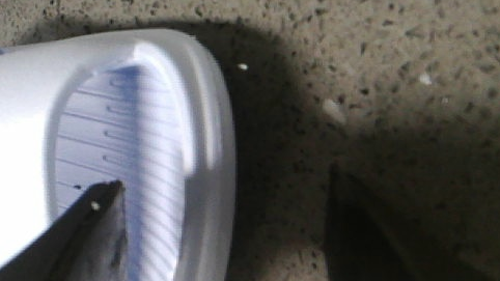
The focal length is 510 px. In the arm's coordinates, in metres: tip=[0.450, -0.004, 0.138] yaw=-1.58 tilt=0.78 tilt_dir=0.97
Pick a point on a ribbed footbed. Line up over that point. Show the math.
Ribbed footbed: pixel (117, 123)
Spot straight below the gripper: (234, 215)
Gap right in the picture ≈ -0.043 m
Gap up in the picture ≈ 0.022 m
Picture right, in the arm's axes = (cos(yaw), sin(yaw)) = (cos(-1.58), sin(-1.58)) = (-0.009, -1.000)
Picture up, in the arm's axes = (-sin(yaw), cos(yaw)) = (1.000, -0.009)
Move = gap right × picture right + gap up × picture up = -0.043 × (-0.009, -1.000) + 0.022 × (1.000, -0.009) = (0.022, 0.043) m
Goal = tip + move = (0.450, -0.004) + (0.022, 0.043) = (0.472, 0.039) m
Distance to move = √(0.022² + 0.043²) = 0.048 m
Lined up already (within 0.02 m)? 0.048 ≥ 0.02, so no
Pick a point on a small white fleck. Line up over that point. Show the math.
Small white fleck: pixel (332, 108)
Spot straight below the gripper: (234, 215)
Gap right in the picture ≈ 0.013 m
Gap up in the picture ≈ 0.024 m
Picture right, in the arm's axes = (cos(yaw), sin(yaw)) = (cos(-1.58), sin(-1.58)) = (-0.009, -1.000)
Picture up, in the arm's axes = (-sin(yaw), cos(yaw)) = (1.000, -0.009)
Move = gap right × picture right + gap up × picture up = 0.013 × (-0.009, -1.000) + 0.024 × (1.000, -0.009) = (0.024, -0.013) m
Goal = tip + move = (0.450, -0.004) + (0.024, -0.013) = (0.474, -0.017) m
Distance to move = √(0.024² + (-0.013)²) = 0.027 m
Lined up already (within 0.02 m)? 0.027 ≥ 0.02, so no
